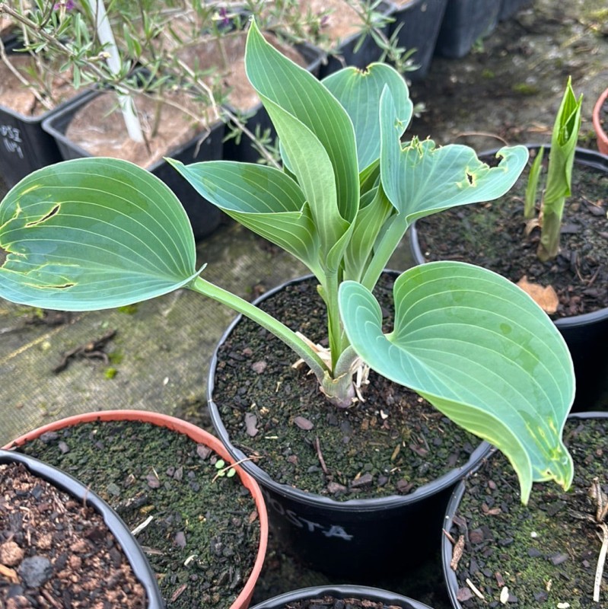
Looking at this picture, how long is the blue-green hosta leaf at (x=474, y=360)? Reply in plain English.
The longest measurement of the blue-green hosta leaf at (x=474, y=360) is around 6.0 inches.
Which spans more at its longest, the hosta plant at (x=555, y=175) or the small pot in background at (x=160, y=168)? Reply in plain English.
Looking at the hosta plant at (x=555, y=175) and the small pot in background at (x=160, y=168), the one that is larger in reality is the small pot in background.
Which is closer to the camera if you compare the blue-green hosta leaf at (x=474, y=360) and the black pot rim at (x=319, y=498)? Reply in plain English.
In the depth comparison of the blue-green hosta leaf at (x=474, y=360) and the black pot rim at (x=319, y=498), the closer one is the blue-green hosta leaf.
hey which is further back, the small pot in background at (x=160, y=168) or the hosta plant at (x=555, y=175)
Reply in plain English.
Between the small pot in background at (x=160, y=168) and the hosta plant at (x=555, y=175), the object deeper in the scene is the small pot in background.
